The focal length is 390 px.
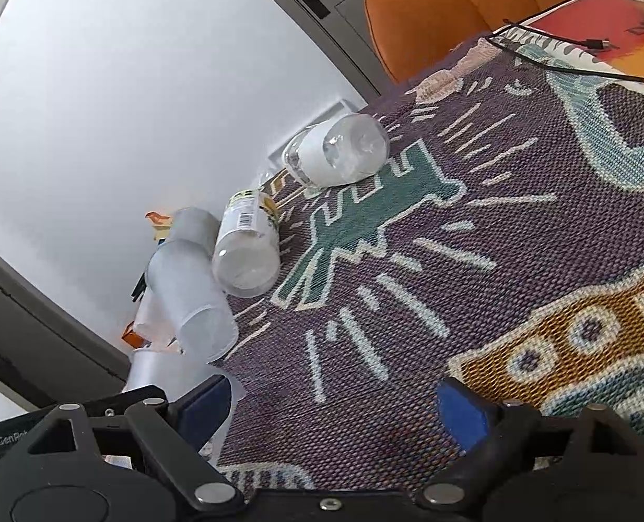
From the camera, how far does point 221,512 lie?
0.051m

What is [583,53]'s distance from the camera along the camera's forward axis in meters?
0.238

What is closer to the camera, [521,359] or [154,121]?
[521,359]

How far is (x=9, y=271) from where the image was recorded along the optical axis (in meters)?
2.137

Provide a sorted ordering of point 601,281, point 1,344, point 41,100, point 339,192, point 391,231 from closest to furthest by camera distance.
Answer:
1. point 601,281
2. point 391,231
3. point 339,192
4. point 41,100
5. point 1,344

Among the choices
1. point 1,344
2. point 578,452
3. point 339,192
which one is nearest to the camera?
point 578,452

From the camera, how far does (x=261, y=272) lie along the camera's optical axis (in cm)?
33.3

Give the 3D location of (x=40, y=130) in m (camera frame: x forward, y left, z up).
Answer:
(1.729, 1.618, 0.794)

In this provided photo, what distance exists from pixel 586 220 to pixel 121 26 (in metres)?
1.974

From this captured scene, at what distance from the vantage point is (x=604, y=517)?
38 mm

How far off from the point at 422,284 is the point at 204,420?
141mm

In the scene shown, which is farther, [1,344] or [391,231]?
[1,344]

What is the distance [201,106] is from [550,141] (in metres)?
1.768

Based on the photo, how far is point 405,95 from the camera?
428 mm

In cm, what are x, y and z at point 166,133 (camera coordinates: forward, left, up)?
(177.9, 77.4, 65.0)

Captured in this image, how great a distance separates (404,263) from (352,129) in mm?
158

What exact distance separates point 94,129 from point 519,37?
81.43 inches

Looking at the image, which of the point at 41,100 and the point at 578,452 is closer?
the point at 578,452

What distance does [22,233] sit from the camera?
218.2cm

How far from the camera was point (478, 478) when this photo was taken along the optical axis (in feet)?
0.187

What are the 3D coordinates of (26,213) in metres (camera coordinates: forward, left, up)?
(2.068, 1.989, 0.374)

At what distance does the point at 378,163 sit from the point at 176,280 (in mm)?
217

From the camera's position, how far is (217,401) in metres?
0.121
